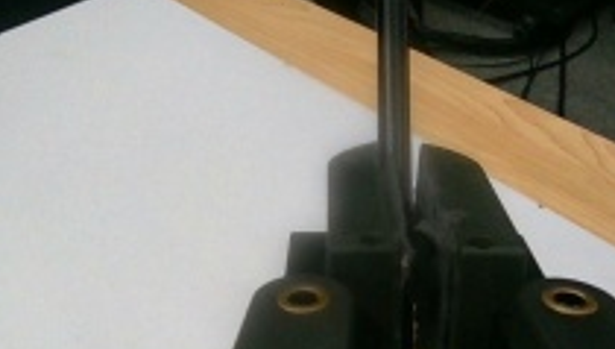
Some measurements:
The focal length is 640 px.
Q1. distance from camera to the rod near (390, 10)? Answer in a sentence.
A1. The rod near (390, 10) sits about 11 cm away.

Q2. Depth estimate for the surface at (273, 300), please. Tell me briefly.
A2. Looks like 7 cm.

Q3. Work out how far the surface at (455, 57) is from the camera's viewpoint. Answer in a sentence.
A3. I'd say 162 cm.

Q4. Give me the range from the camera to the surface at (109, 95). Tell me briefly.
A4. Around 42 cm.

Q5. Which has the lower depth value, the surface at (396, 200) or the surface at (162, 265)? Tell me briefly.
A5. Going with the surface at (396, 200).

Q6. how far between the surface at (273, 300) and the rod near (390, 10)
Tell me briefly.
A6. 6 cm or so.

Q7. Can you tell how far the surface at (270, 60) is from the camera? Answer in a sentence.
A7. It's roughly 45 cm from the lens.

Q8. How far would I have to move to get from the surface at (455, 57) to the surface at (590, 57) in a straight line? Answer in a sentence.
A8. It's about 34 cm.

